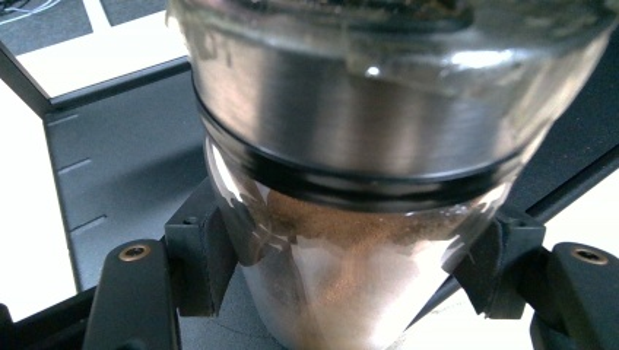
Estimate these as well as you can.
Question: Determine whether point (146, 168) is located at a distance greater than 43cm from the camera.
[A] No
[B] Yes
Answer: [A]

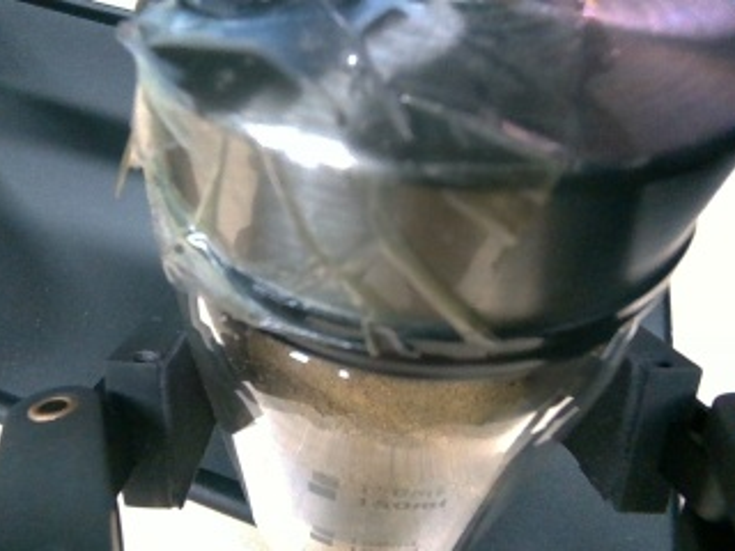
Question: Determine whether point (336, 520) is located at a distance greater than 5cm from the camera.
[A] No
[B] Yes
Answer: [B]

